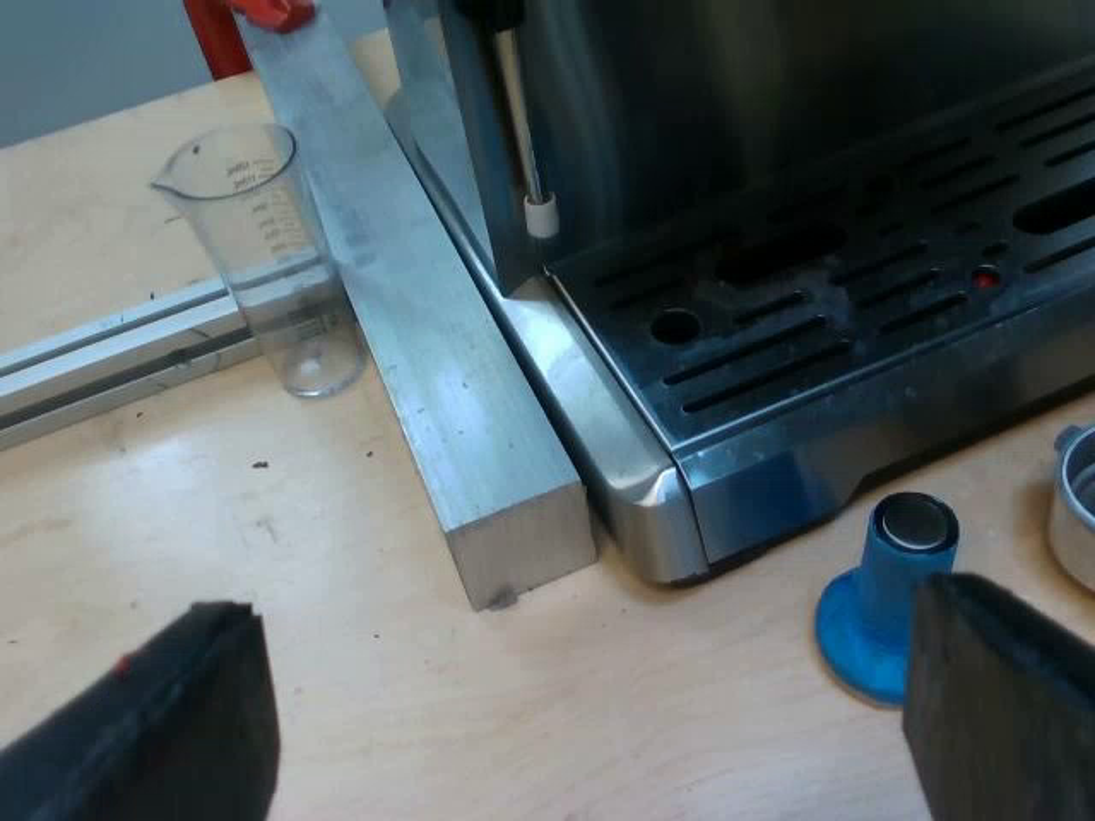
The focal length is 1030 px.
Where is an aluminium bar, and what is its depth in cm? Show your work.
Position in the image: (428, 360)
Endpoints: (356, 316), (465, 272)
Size in the image = √((465 − 356)² + (316 − 272)²) = 118 px
True size ≈ 4.9 cm
Depth = focal length × true size ÷ size in the image = 1030 × 4.9 ÷ 118 = 42.8 cm
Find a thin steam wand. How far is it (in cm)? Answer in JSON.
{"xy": [534, 171], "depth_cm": 38.4}
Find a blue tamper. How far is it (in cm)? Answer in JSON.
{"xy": [890, 590], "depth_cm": 31.4}
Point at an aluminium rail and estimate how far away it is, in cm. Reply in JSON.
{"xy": [103, 351], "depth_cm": 47.0}
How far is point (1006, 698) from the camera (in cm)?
9.6
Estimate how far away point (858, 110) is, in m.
0.432
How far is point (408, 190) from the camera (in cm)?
48.4
